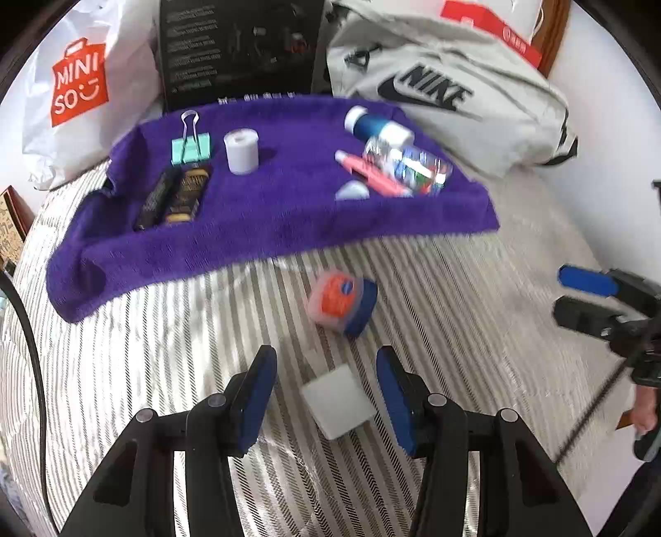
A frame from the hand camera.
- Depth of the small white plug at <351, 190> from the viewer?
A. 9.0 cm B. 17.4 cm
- B.
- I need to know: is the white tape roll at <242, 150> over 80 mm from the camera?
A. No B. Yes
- B.
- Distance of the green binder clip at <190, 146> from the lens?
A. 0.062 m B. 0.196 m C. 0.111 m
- B.
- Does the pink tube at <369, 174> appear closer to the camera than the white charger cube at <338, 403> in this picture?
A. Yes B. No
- B.
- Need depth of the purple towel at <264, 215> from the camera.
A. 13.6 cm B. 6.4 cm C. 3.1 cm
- A.
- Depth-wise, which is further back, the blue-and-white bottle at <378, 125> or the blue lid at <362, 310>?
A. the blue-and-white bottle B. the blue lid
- A.
